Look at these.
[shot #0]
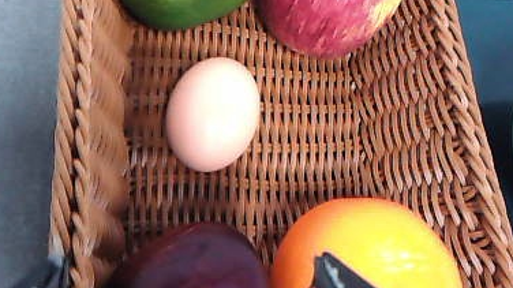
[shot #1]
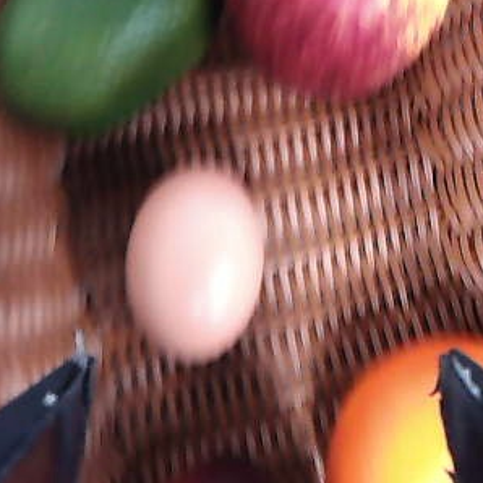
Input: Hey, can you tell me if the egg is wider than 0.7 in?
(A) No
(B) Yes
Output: (B) Yes
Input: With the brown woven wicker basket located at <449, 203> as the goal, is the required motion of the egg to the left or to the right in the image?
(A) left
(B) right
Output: (B) right
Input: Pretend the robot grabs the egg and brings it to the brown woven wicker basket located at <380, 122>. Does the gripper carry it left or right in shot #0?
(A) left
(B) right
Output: (B) right
